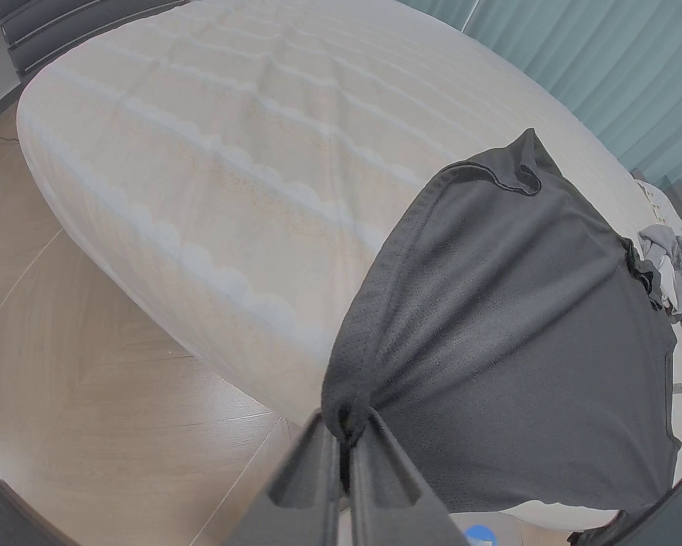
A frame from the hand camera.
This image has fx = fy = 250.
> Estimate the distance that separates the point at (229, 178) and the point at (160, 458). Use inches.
About 21.9 inches.
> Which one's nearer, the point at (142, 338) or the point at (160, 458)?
The point at (160, 458) is the nearer one.
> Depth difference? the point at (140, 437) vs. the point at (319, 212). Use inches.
Depth difference is 8.1 inches.
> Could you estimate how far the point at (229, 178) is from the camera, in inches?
Estimated at 6.1 inches.
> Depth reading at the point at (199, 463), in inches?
Around 15.1 inches.
